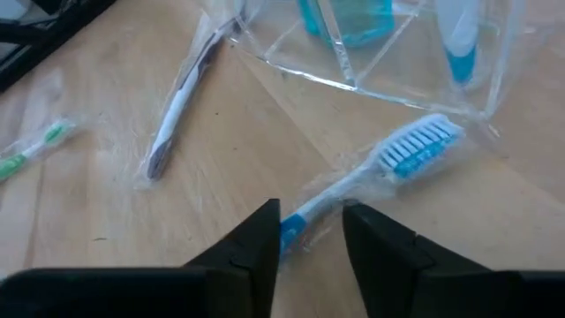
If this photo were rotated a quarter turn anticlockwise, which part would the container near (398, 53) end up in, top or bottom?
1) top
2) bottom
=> 1
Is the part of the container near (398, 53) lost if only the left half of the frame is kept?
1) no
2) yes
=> 2
